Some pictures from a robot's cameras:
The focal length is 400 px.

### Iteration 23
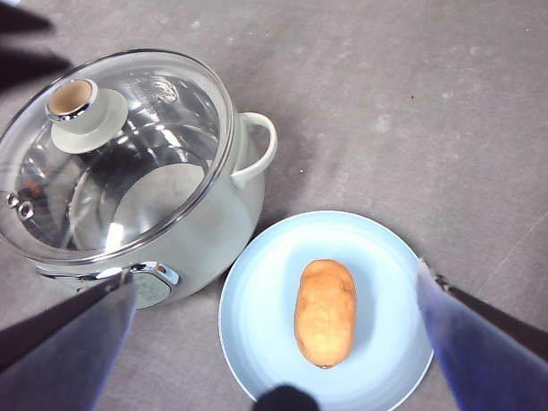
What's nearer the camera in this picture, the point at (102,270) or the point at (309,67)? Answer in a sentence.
Between the point at (102,270) and the point at (309,67), the one closer to the camera is the point at (102,270).
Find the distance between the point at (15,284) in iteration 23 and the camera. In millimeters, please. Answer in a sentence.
The z-distance from the camera to the point at (15,284) in iteration 23 is 483 mm.

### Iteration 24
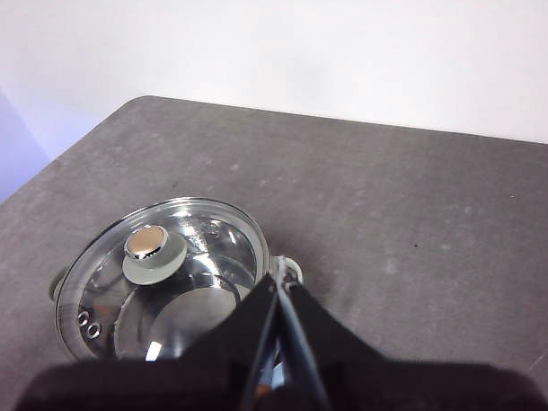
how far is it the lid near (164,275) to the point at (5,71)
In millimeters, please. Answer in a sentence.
The 3D distance between the lid near (164,275) and the point at (5,71) comes to 1255 mm.
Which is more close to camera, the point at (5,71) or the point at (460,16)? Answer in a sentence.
Between the point at (5,71) and the point at (460,16), the one closer to the camera is the point at (460,16).
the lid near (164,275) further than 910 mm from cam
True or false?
false
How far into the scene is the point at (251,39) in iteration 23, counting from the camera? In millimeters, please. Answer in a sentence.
Along the camera's viewing axis, the point at (251,39) in iteration 23 is 619 mm out.
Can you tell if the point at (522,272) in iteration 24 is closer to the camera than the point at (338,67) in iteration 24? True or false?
true

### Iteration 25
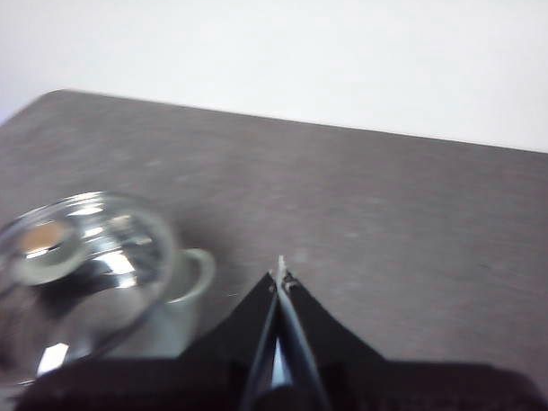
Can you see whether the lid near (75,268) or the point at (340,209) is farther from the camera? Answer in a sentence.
Ranking the lid near (75,268) and the point at (340,209) by depth, the farther comes out as the point at (340,209).
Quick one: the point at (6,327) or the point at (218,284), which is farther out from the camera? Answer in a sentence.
Of the point at (218,284) and the point at (6,327), the more distant from the viewpoint is the point at (218,284).
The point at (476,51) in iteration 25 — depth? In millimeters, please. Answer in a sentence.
Along the camera's viewing axis, the point at (476,51) in iteration 25 is 650 mm out.
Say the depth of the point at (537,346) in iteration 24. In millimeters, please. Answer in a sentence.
The camera is separated from the point at (537,346) in iteration 24 by 462 mm.
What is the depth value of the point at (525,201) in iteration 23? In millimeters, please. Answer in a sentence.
The point at (525,201) in iteration 23 appears at a camera distance of 409 mm.
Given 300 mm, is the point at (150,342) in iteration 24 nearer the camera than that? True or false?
false
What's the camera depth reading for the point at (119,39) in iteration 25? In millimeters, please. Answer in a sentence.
The point at (119,39) in iteration 25 sits 865 mm from the camera.
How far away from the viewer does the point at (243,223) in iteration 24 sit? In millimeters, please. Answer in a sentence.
The z-distance from the camera to the point at (243,223) in iteration 24 is 502 mm.
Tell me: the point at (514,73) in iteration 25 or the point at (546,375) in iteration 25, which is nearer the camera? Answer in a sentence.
For the point at (514,73) in iteration 25 versus the point at (546,375) in iteration 25, closer to the camera is the point at (546,375) in iteration 25.
